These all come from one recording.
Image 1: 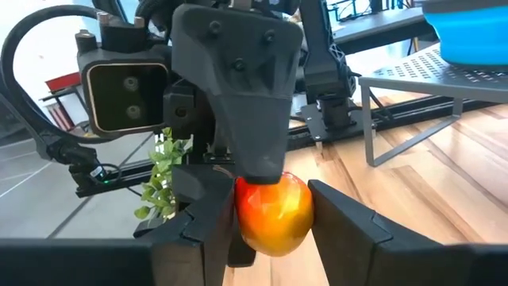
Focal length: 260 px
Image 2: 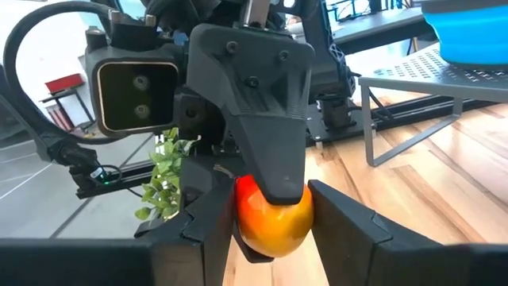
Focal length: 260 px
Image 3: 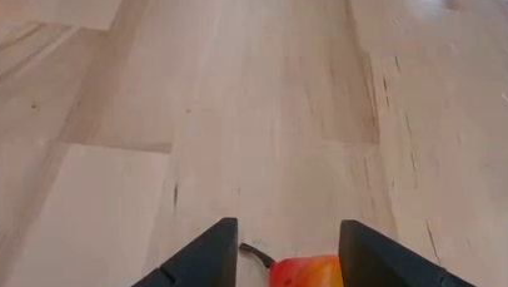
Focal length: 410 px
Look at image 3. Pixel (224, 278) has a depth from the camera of 7.9cm.
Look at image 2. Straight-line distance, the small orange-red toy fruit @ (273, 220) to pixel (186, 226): 2.9cm.
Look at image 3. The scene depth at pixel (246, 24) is 23.8cm.
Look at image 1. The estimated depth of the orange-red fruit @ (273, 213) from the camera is 8.3cm.
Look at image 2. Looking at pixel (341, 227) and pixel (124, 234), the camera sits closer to pixel (341, 227).
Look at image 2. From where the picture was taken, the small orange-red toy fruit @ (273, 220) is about 8.2cm away.
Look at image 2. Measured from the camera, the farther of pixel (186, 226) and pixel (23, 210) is pixel (23, 210).
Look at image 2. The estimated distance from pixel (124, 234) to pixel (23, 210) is 167.6cm.
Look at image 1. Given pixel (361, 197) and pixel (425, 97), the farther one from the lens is pixel (425, 97).
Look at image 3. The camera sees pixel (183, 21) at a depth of 23.2cm.
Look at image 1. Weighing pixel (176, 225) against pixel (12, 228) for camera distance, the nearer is pixel (176, 225).
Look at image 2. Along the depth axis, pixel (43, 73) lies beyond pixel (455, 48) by 350.1cm.
